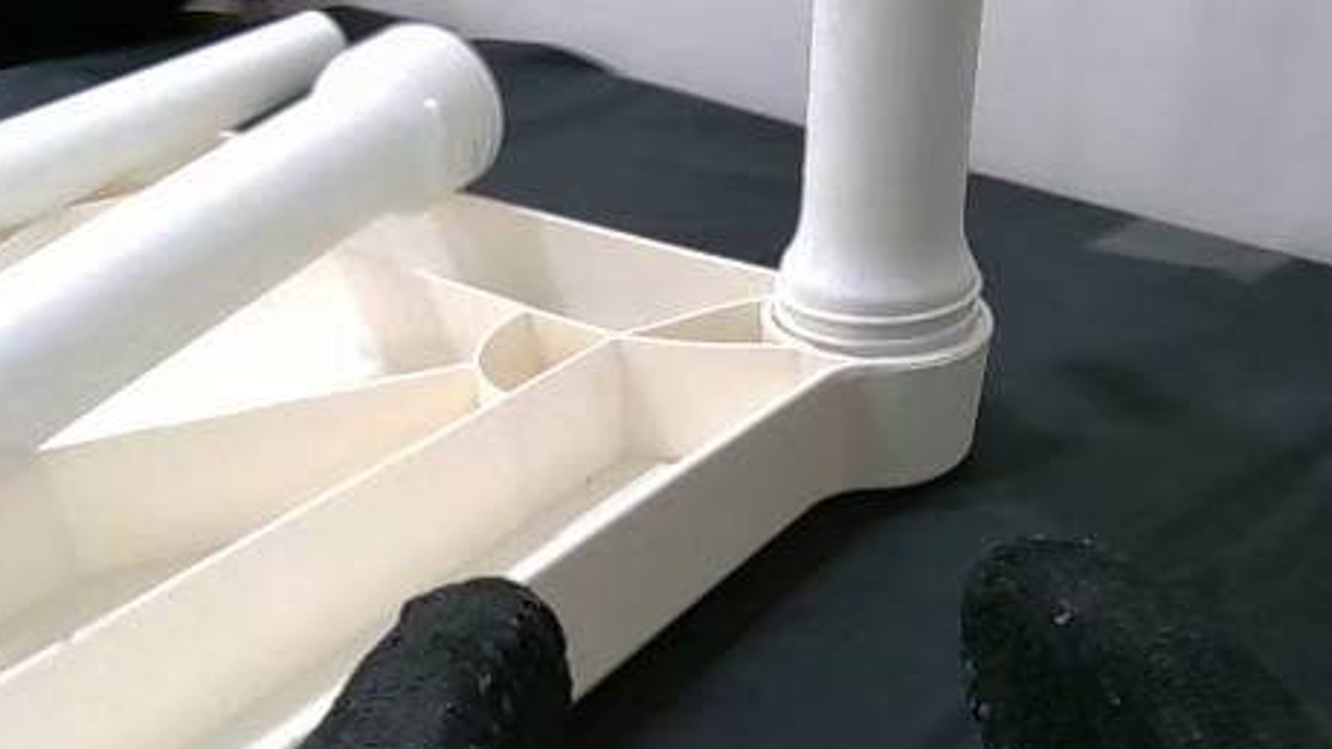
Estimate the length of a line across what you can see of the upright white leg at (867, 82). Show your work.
Actual span ≈ 3.9 cm
Edges: (808, 80), (973, 87)
Span in pixels = √((973 − 808)² + (87 − 80)²) = 165 px
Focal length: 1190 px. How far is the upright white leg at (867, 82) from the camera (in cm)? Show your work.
Depth = focal length × actual span ÷ span in pixels = 1190 × 3.9 ÷ 165 = 28.1 cm
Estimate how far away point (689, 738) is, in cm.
24.2
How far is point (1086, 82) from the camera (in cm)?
47.5
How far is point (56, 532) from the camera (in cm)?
28.0
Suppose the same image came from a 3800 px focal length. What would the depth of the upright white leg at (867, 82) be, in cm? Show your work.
Depth = focal length × actual span ÷ span in pixels = 3800 × 3.9 ÷ 165 = 89.8 cm
